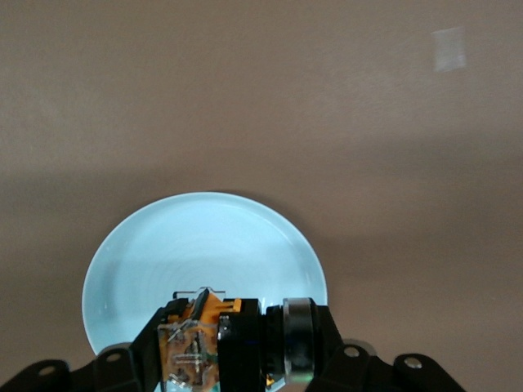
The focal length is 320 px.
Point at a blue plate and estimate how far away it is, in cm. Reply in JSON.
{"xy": [203, 244], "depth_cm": 24.7}
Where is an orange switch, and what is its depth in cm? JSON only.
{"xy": [196, 347], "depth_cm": 12.2}
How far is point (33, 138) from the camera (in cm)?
22.5
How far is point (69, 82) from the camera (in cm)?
22.0
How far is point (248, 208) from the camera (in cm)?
24.0
